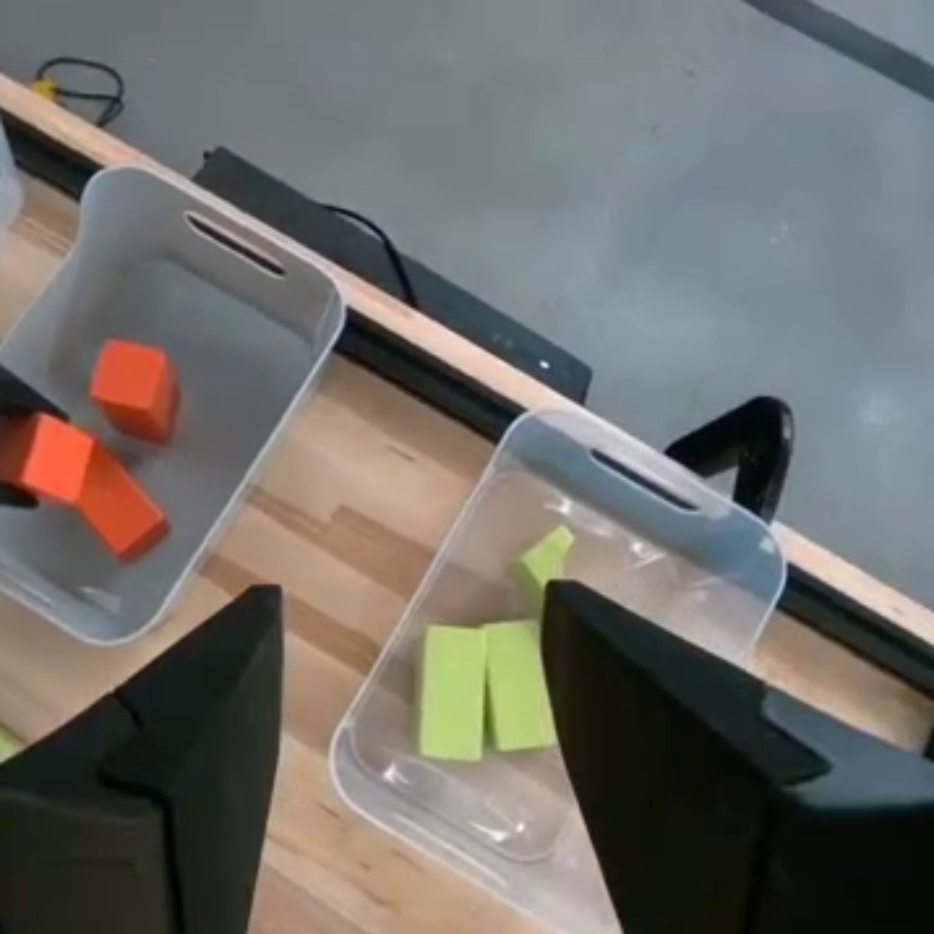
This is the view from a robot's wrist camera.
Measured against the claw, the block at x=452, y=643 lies right.
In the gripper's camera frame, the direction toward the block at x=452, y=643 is down.
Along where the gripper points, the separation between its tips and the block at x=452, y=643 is 0.26 metres.
